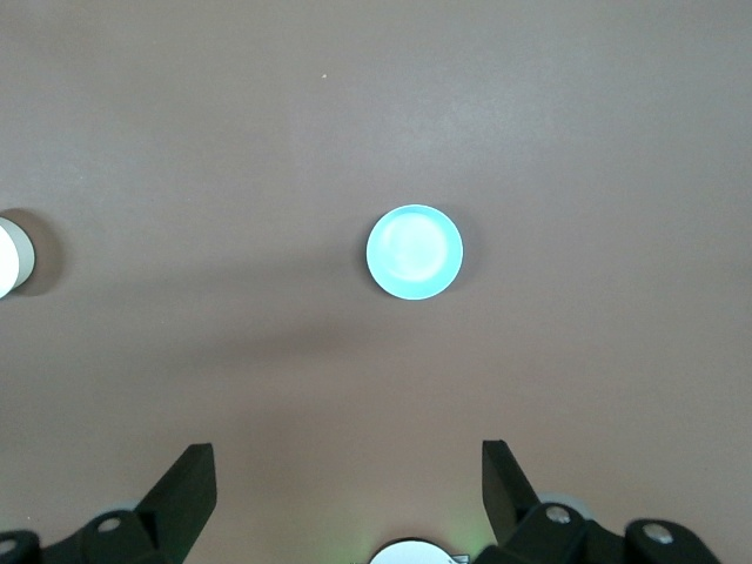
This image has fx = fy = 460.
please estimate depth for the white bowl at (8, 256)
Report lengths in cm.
56.2 cm
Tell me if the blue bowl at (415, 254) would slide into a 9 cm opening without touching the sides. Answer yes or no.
no
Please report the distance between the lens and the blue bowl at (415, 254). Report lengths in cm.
60.2 cm
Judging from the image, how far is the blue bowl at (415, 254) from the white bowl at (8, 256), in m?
0.512 m
